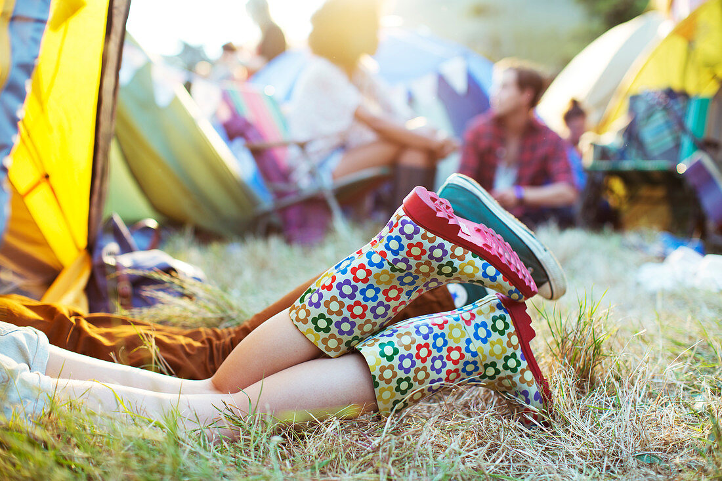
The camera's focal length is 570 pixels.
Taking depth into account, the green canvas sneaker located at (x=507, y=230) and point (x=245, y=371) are 429 millimetres apart.
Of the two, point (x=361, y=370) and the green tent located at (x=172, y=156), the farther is the green tent located at (x=172, y=156).
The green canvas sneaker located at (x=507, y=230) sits 837 millimetres from the camera.
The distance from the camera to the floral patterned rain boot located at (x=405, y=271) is 762 millimetres.
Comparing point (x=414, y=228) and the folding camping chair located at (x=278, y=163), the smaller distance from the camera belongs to point (x=414, y=228).
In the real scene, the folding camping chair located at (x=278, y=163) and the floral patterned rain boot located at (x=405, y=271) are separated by 1695 millimetres, point to point.
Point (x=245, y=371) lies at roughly 790 millimetres from the camera.
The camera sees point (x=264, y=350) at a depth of 785 millimetres.
